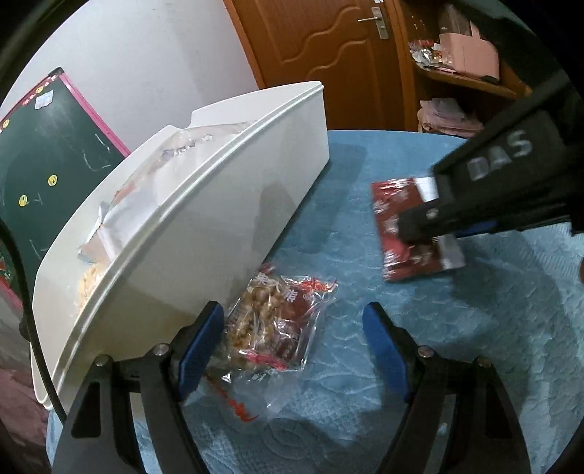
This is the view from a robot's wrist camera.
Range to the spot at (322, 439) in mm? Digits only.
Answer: 78
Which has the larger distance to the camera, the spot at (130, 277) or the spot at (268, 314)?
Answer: spot at (268, 314)
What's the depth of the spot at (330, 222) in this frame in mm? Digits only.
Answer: 167
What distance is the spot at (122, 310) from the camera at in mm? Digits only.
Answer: 67
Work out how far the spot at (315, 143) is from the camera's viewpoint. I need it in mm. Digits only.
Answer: 181
